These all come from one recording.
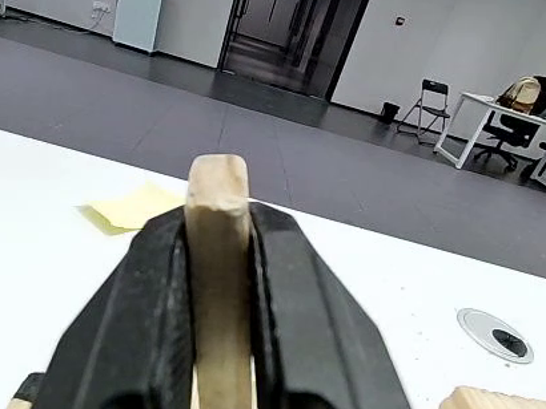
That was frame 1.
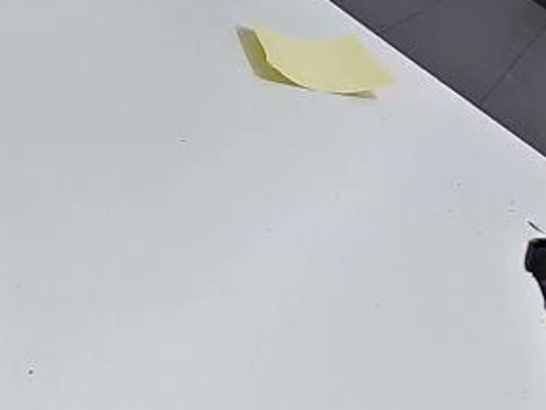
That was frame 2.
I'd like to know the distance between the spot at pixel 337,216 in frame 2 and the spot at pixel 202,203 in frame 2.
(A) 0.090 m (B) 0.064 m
(B) 0.064 m
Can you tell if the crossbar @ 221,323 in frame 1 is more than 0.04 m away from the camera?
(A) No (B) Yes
(B) Yes
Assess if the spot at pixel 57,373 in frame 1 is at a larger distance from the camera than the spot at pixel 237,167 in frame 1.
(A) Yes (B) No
(B) No
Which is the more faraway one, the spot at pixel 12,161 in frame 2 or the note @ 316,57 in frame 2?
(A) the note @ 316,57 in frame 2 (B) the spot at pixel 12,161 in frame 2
(A) the note @ 316,57 in frame 2
